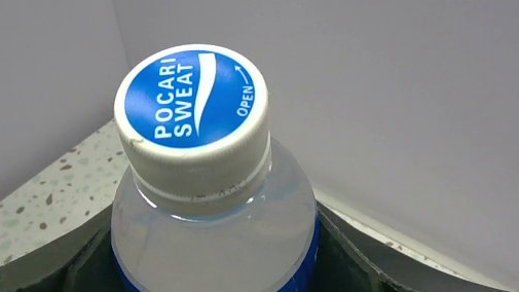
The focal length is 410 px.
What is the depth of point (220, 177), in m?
0.076
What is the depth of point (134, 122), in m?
0.074
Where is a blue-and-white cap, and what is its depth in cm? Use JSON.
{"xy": [190, 107], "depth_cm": 7.5}
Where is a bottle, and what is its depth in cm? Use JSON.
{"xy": [216, 230], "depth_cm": 9.3}
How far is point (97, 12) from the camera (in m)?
0.900
